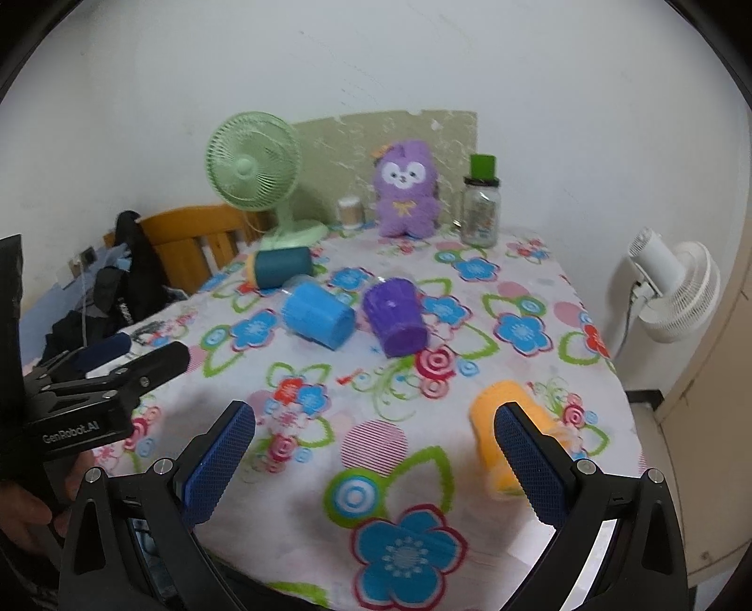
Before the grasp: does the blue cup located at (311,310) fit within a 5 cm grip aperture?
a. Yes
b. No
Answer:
b
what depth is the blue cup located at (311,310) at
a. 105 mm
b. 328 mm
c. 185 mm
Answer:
b
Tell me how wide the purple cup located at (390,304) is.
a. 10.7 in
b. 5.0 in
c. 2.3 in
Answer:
c
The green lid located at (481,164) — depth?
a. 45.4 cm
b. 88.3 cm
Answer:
a
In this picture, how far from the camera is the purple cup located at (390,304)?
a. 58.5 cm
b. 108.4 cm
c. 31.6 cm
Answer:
c
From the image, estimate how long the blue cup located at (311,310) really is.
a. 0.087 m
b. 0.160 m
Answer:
a
